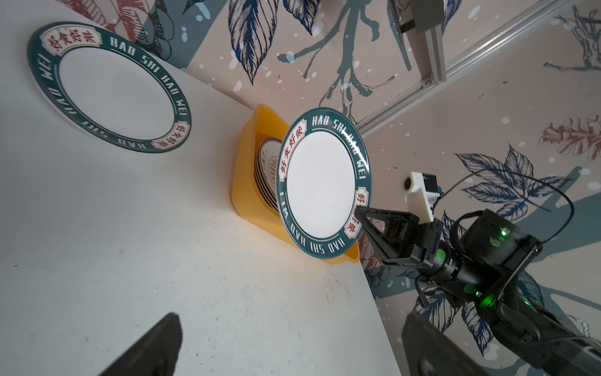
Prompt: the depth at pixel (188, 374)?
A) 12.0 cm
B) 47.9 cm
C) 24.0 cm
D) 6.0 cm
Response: C

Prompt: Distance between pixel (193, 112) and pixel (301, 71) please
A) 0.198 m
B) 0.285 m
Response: B

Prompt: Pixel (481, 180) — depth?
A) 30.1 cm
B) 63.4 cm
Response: B

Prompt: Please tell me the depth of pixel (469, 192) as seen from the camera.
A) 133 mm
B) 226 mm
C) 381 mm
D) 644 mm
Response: D

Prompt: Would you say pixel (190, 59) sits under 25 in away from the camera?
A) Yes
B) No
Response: A

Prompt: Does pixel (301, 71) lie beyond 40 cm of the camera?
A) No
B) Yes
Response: B

